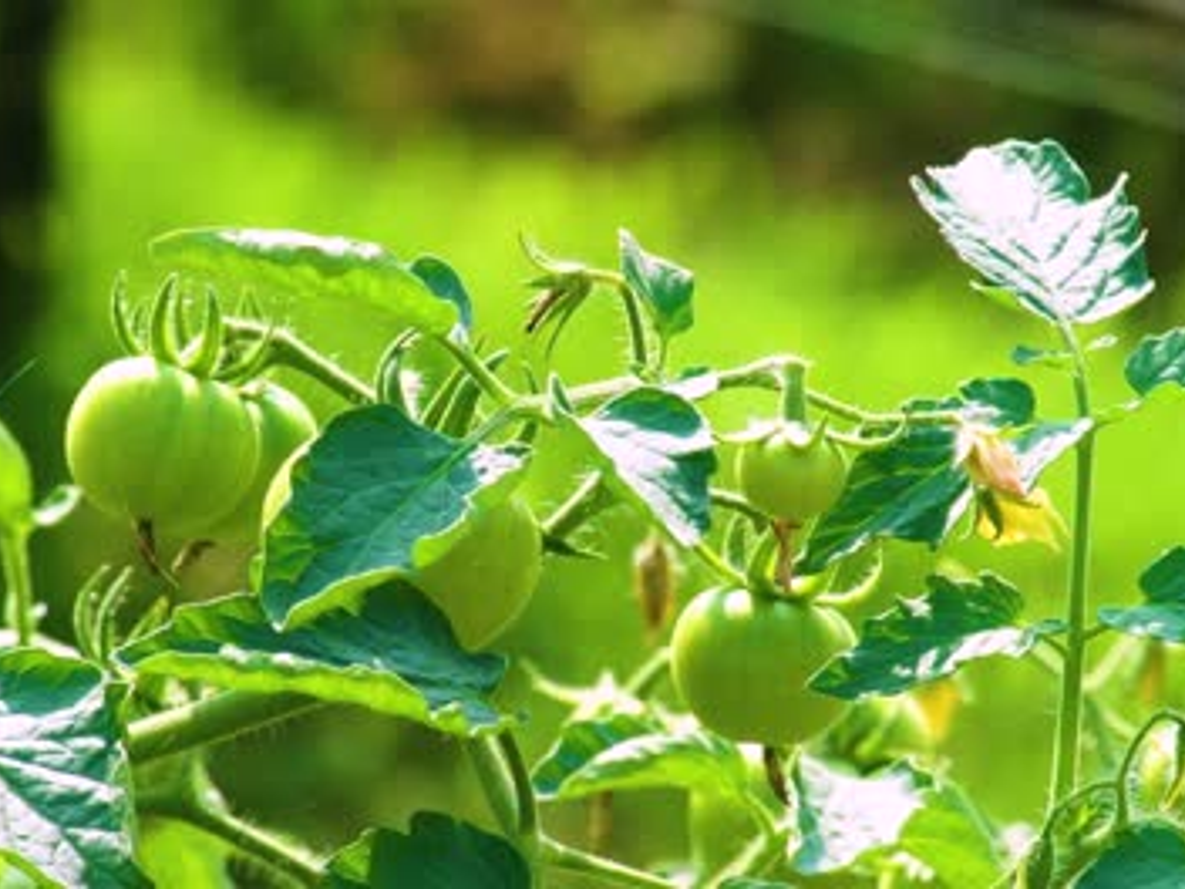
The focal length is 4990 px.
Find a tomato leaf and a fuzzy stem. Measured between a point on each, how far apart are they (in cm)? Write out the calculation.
Tomato leaf: at (334, 658), depth ≈ 102.6 cm
Fuzzy stem: at (1075, 594), depth ≈ 107.7 cm
Gap across the image ≈ 15.8 cm
Depth gap = 107.7 − 102.6 = 5.1 cm
Straight-line distance = √(gap across the image² + depth gap²) = √(15.8² + 5.1²) = 16.6 cm
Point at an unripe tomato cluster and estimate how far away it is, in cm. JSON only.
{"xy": [765, 624], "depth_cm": 112.6}
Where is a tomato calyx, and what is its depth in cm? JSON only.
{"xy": [186, 335], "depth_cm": 114.6}
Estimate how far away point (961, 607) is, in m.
1.070
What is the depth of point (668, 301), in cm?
111.0
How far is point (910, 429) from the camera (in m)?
1.075
